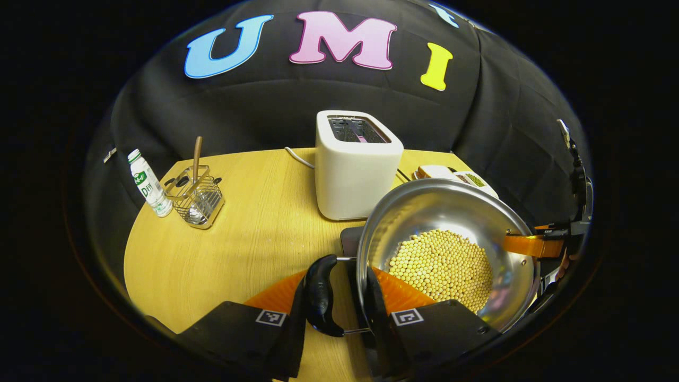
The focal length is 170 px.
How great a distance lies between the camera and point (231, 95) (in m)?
0.397

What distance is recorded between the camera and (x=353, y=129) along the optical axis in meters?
0.296

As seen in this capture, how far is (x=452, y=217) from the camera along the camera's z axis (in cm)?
22.7

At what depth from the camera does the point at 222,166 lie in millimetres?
433

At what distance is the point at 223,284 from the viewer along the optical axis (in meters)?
0.189

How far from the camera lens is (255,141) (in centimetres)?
56.7

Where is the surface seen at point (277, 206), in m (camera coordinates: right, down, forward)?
(-0.137, 0.027, 0.339)

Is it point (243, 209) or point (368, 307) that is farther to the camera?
point (243, 209)

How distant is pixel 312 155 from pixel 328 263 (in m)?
0.433

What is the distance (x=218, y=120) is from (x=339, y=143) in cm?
56.0

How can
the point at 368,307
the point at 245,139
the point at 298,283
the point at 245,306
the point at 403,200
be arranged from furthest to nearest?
the point at 245,139
the point at 403,200
the point at 298,283
the point at 368,307
the point at 245,306

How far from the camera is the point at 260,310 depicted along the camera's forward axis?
0.205 ft

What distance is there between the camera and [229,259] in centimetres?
23.0

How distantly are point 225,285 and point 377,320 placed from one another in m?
0.258

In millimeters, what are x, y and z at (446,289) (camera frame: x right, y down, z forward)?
(127, 133, 151)

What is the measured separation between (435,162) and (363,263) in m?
0.557

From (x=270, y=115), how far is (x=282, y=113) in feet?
0.144

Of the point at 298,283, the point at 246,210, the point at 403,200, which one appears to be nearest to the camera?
the point at 298,283

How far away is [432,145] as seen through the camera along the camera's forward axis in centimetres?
75.7

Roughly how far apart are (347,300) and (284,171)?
0.376m

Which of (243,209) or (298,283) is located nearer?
(298,283)

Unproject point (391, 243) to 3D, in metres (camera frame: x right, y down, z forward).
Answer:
(0.059, 0.067, 0.197)

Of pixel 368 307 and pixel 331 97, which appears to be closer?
pixel 368 307
